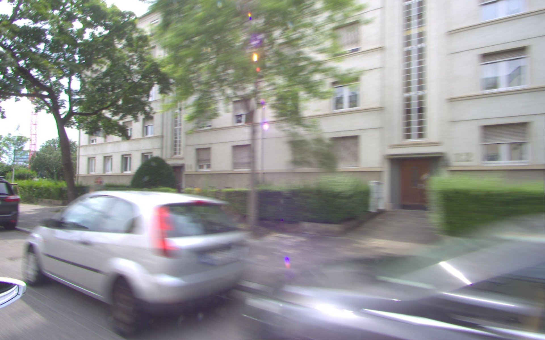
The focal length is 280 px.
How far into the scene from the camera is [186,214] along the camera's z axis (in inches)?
171

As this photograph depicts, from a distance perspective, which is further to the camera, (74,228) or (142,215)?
(74,228)

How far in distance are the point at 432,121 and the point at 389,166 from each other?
108 inches

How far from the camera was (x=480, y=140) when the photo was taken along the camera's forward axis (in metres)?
12.0

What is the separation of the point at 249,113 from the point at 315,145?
801 centimetres

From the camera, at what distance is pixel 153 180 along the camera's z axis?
1551 cm

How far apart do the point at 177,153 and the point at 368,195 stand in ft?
55.5

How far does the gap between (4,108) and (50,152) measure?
38666 mm

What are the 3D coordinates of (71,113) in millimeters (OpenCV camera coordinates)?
(-11392, -3356, 15727)

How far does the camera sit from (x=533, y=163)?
1110 centimetres

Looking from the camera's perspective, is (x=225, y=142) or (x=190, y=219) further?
(x=225, y=142)

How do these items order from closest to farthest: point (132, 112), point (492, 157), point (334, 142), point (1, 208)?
1. point (1, 208)
2. point (492, 157)
3. point (334, 142)
4. point (132, 112)

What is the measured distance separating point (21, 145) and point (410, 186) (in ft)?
83.3

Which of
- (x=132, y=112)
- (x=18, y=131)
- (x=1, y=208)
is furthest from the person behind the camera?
(x=18, y=131)

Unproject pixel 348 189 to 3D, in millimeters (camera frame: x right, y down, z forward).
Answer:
(2300, 408, 8404)

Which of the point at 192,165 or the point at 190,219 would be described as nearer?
the point at 190,219

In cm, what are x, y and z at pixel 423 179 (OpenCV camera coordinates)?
(734, 19, 1361)

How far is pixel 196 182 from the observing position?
2106 cm

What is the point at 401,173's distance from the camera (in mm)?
14137

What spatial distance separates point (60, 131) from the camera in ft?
47.9

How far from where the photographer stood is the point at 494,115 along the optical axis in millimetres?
11784

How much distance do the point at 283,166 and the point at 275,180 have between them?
3.34 feet

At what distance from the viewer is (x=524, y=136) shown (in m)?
11.4
